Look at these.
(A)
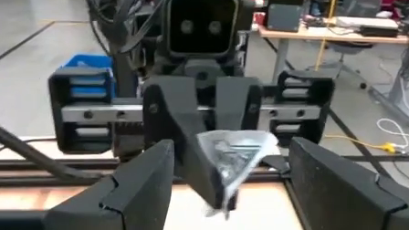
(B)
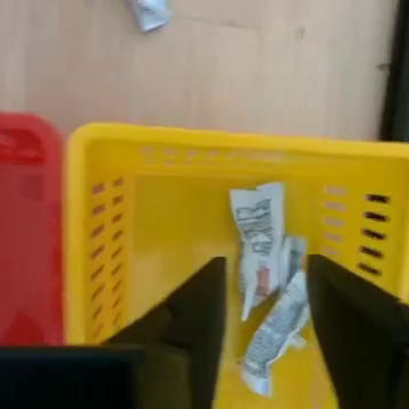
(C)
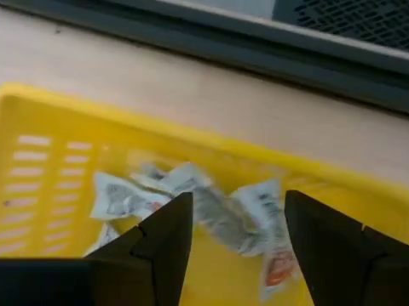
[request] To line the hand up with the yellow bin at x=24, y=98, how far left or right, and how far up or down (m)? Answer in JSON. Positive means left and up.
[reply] {"left_m": 0.08, "up_m": 0.04}
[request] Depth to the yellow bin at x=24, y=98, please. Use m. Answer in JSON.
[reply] {"value_m": 0.10}
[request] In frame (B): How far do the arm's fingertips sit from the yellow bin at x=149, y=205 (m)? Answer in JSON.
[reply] {"value_m": 0.07}
